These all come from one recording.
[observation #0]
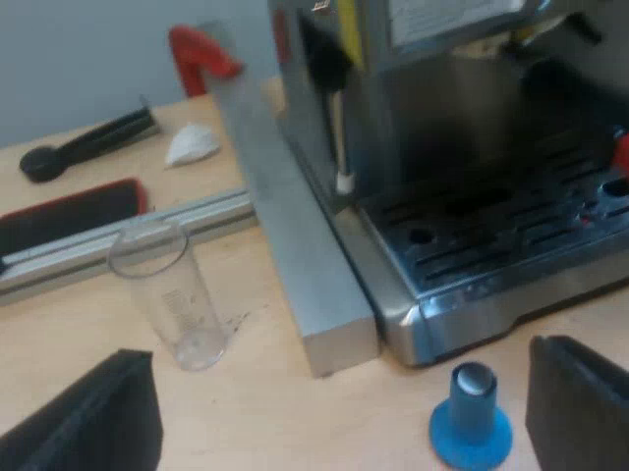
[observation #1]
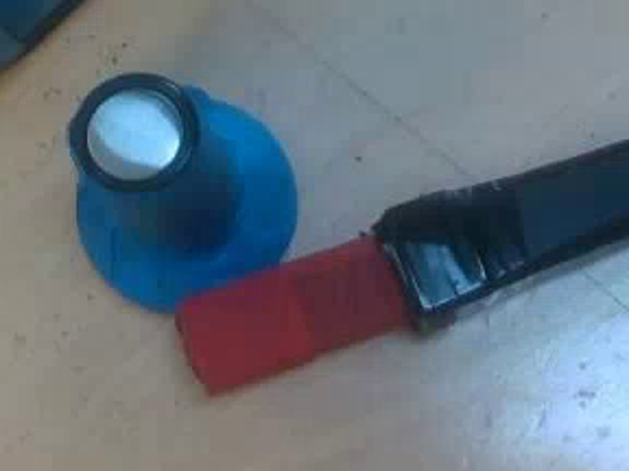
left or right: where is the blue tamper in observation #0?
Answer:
right
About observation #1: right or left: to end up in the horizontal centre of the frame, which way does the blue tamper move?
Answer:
right
